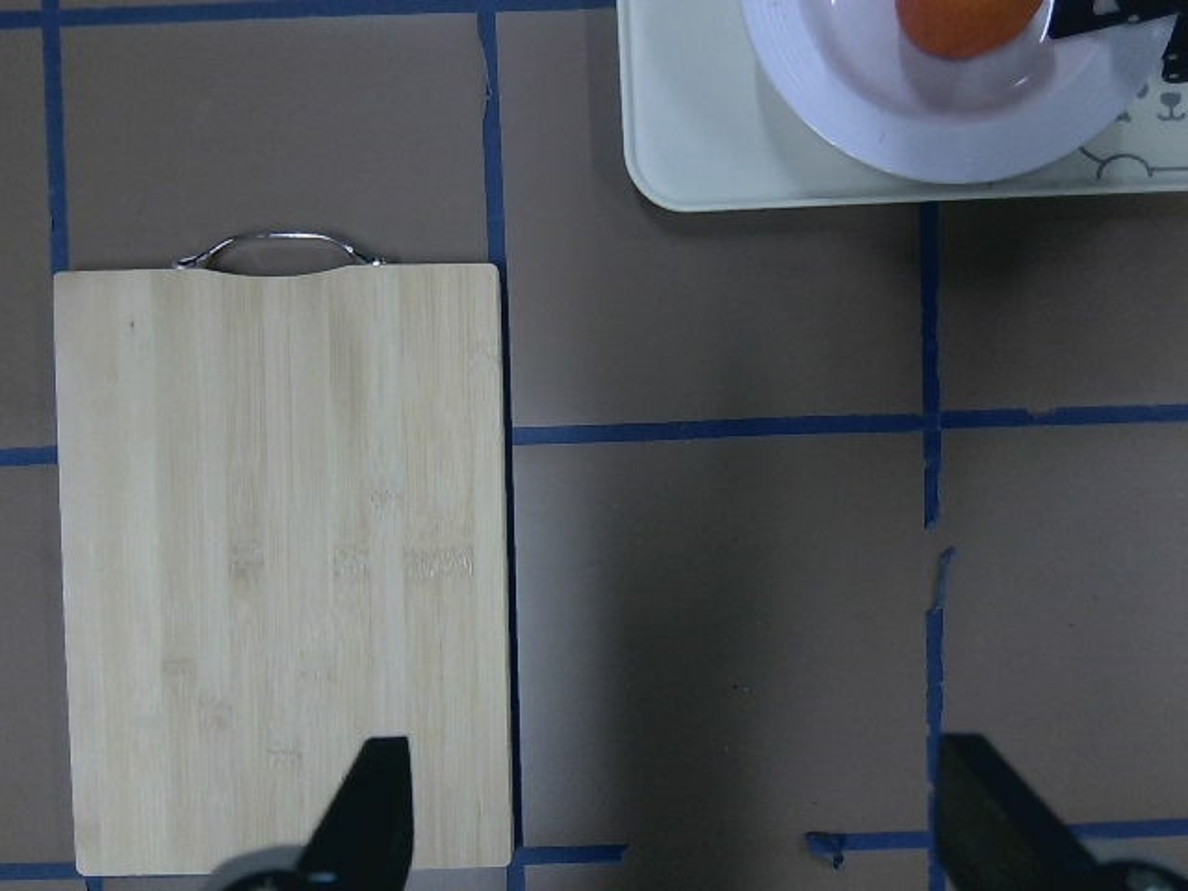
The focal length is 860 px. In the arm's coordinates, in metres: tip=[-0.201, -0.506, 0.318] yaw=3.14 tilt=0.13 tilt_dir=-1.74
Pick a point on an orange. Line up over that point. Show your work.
Orange: pixel (955, 28)
Spot straight below the gripper: (615, 557)
Offset right in the picture ≈ 0.180 m
Offset up in the picture ≈ 0.270 m
Picture right, in the arm's axes = (cos(yaw), sin(yaw)) = (cos(3.14), sin(3.14)) = (-1.000, 0.002)
Picture up, in the arm's axes = (-sin(yaw), cos(yaw)) = (-0.002, -1.000)
Move = offset right × picture right + offset up × picture up = 0.180 × (-1.000, 0.002) + 0.270 × (-0.002, -1.000) = (-0.181, -0.270) m
Goal = tip + move = (-0.201, -0.506) + (-0.181, -0.270) = (-0.382, -0.776) m
Distance to move = √((-0.181)² + (-0.270)²) = 0.325 m
Lined up before moving (within 0.02 m)? 0.325 ≥ 0.02, so no
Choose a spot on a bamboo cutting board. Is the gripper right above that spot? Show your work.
Bamboo cutting board: pixel (283, 444)
Spot straight below the gripper: (615, 557)
Offset right in the picture ≈ -0.180 m
Offset up in the picture ≈ 0.068 m
Picture right, in the arm's axes = (cos(yaw), sin(yaw)) = (cos(3.14), sin(3.14)) = (-1.000, 0.002)
Picture up, in the arm's axes = (-sin(yaw), cos(yaw)) = (-0.002, -1.000)
Move = offset right × picture right + offset up × picture up = -0.180 × (-1.000, 0.002) + 0.068 × (-0.002, -1.000) = (0.180, -0.068) m
Goal = tip + move = (-0.201, -0.506) + (0.180, -0.068) = (-0.021, -0.574) m
Distance to move = √(0.180² + (-0.068)²) = 0.192 m
Lined up (within 0.02 m)? 0.192 ≥ 0.02, so no
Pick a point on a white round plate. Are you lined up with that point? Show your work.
White round plate: pixel (995, 116)
Spot straight below the gripper: (615, 557)
Offset right in the picture ≈ 0.218 m
Offset up in the picture ≈ 0.240 m
Picture right, in the arm's axes = (cos(yaw), sin(yaw)) = (cos(3.14), sin(3.14)) = (-1.000, 0.002)
Picture up, in the arm's axes = (-sin(yaw), cos(yaw)) = (-0.002, -1.000)
Move = offset right × picture right + offset up × picture up = 0.218 × (-1.000, 0.002) + 0.240 × (-0.002, -1.000) = (-0.218, -0.240) m
Goal = tip + move = (-0.201, -0.506) + (-0.218, -0.240) = (-0.419, -0.746) m
Distance to move = √((-0.218)² + (-0.240)²) = 0.324 m
Lined up (within 0.02 m)? 0.324 ≥ 0.02, so no
